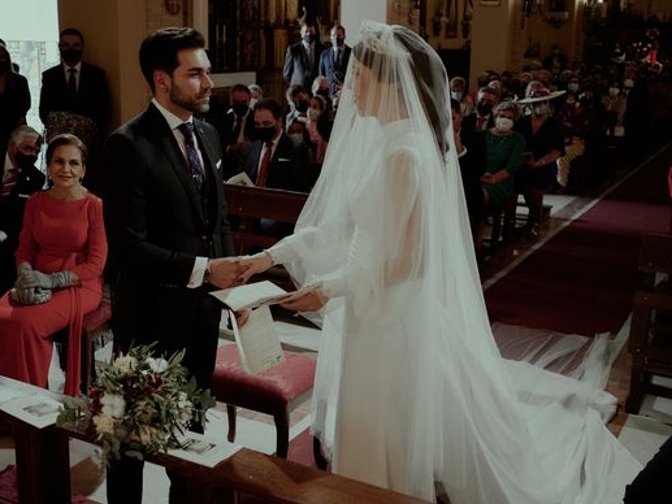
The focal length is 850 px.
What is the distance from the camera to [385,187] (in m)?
2.62

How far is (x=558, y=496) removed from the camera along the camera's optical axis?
3.18 m

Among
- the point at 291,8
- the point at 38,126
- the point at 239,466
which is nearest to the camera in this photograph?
the point at 239,466

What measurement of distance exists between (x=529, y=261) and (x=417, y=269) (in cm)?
486

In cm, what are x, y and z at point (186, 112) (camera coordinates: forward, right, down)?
(291, -52, -48)

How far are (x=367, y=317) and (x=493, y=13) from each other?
13.5 meters

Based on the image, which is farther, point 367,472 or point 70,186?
point 70,186

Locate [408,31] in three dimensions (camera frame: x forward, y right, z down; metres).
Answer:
(2.73, 0.23, -0.71)

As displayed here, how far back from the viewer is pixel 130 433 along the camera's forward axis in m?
2.14

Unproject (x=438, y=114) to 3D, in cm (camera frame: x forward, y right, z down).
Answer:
(278, 34, -45)

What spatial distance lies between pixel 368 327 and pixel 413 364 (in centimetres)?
18

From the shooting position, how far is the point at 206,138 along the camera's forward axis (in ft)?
10.1

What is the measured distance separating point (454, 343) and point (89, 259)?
213cm

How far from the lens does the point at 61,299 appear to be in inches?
160

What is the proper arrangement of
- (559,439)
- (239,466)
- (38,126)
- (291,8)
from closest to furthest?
1. (239,466)
2. (559,439)
3. (38,126)
4. (291,8)

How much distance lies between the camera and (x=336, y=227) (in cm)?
311

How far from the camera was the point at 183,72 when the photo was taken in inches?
111

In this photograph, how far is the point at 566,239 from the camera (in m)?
8.16

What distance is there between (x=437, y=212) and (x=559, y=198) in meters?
8.04

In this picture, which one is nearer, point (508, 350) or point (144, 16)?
point (508, 350)

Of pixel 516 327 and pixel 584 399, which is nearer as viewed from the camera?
pixel 584 399

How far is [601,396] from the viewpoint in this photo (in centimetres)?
437

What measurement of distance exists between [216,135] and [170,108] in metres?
0.38
